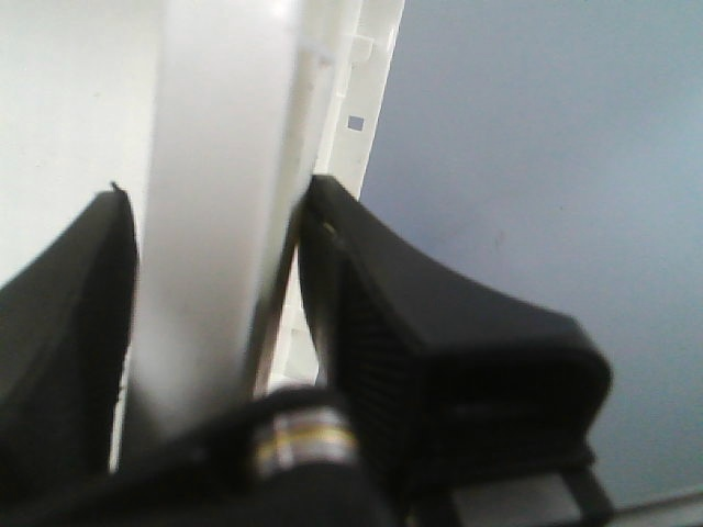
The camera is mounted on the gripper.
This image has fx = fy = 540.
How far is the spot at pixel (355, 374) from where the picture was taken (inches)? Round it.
3 inches

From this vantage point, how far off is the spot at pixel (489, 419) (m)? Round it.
0.06 meters

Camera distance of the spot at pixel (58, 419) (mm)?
70 millimeters

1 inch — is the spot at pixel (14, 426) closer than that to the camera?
no

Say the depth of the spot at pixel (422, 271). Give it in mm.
81 millimeters

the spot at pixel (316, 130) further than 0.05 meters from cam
yes

